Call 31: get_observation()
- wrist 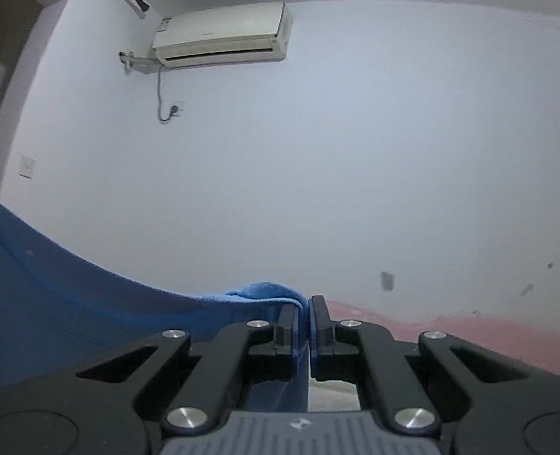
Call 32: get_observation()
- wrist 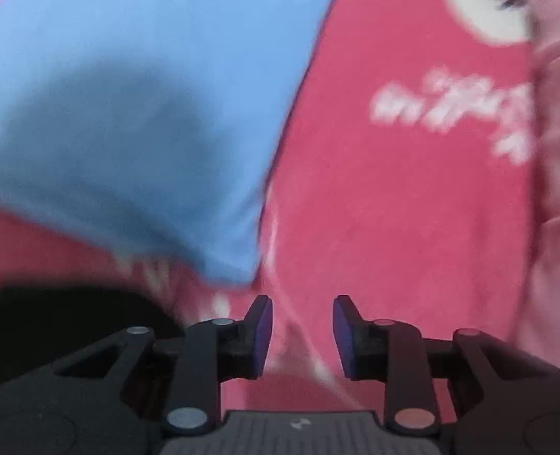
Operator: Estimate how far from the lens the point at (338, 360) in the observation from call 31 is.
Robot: 0.094 metres.
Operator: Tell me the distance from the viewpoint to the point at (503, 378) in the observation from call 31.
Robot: 0.068 metres.
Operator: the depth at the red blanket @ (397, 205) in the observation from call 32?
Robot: 0.151 metres.
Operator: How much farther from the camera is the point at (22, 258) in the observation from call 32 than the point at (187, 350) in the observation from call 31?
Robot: 0.076 metres.
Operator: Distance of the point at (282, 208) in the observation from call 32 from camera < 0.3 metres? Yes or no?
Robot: Yes.
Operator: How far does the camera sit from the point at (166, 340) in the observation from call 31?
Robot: 0.089 metres.
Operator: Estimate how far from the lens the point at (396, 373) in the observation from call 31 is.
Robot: 0.073 metres.
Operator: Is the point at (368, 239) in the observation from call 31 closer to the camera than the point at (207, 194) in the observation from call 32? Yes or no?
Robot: No.
